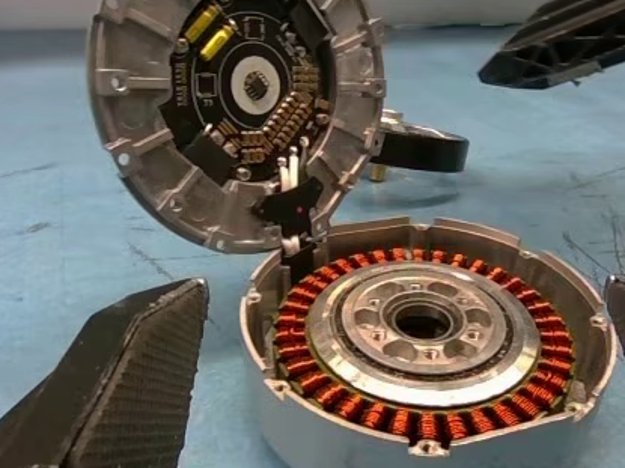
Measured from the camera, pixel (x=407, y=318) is 165 millimeters away.
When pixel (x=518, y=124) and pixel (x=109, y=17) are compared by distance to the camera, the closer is pixel (x=109, y=17).
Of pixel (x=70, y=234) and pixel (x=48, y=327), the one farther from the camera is pixel (x=70, y=234).
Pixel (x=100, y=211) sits 262 millimeters from the camera.
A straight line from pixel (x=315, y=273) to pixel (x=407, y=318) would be 32 millimeters long.
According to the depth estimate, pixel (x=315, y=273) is 180 millimeters from the camera.
